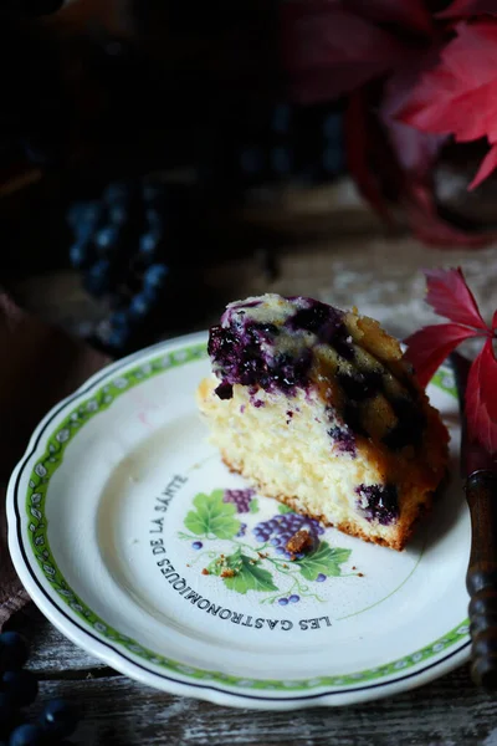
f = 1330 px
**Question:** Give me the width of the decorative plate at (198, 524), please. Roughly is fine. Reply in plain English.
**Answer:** The physical width of the decorative plate at (198, 524) comes out to 8 inches.

